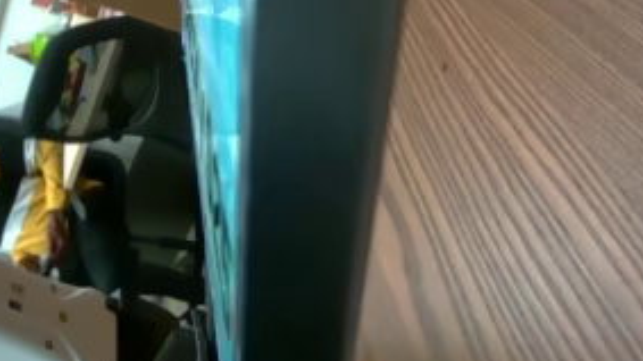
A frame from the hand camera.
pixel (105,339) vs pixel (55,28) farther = pixel (55,28)
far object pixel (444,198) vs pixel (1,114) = pixel (1,114)
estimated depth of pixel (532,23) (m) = 0.379
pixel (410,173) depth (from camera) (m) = 0.454
